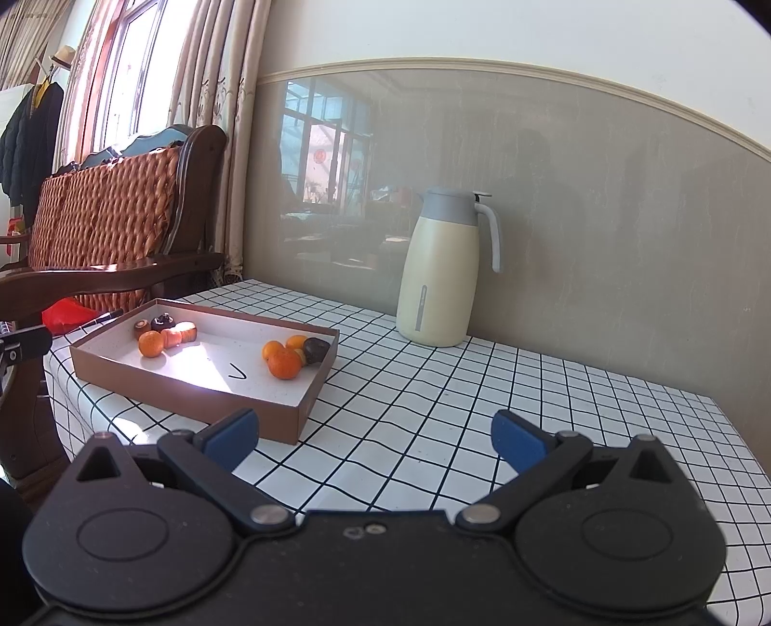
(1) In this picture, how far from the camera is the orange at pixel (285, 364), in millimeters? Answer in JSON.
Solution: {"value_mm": 443}
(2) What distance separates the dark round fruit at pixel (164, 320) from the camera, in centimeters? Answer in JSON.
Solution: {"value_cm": 50.3}
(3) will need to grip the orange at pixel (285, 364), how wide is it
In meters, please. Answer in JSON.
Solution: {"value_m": 0.043}
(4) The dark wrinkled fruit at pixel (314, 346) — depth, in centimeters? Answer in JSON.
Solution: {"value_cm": 48.4}
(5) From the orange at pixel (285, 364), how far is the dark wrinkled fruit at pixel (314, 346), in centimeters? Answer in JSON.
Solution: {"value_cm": 5.6}
